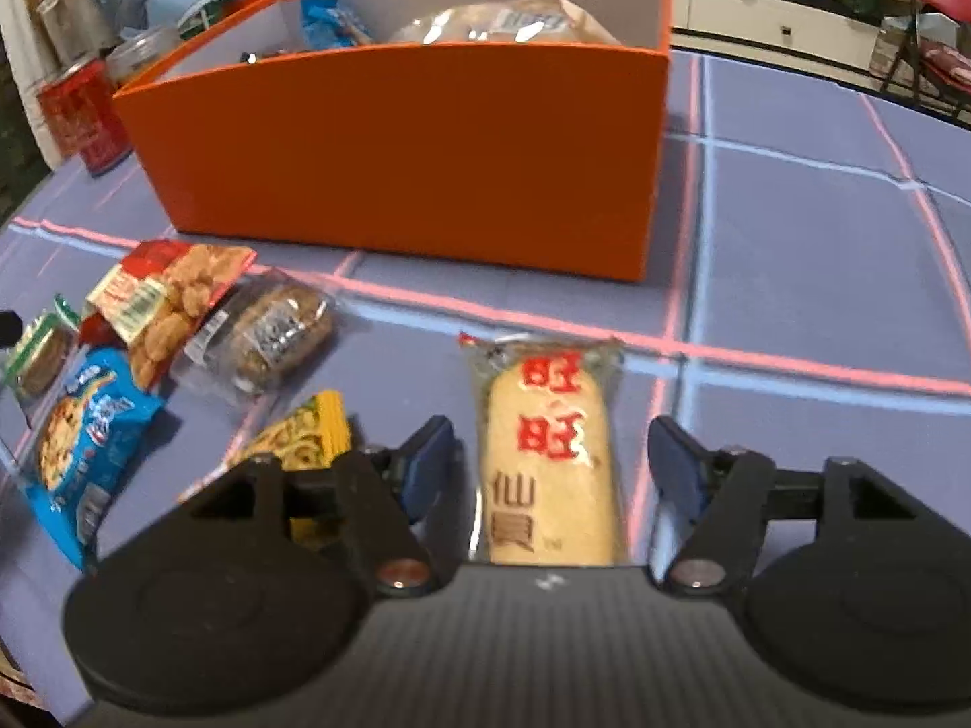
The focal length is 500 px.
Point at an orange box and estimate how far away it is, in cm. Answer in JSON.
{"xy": [502, 154], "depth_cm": 17.5}
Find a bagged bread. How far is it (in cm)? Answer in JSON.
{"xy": [547, 463], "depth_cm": 13.5}
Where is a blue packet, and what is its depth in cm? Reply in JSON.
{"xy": [330, 23], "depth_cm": 24.9}
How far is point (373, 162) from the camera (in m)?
0.19
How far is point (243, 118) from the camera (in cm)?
17.6
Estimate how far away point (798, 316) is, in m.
0.20
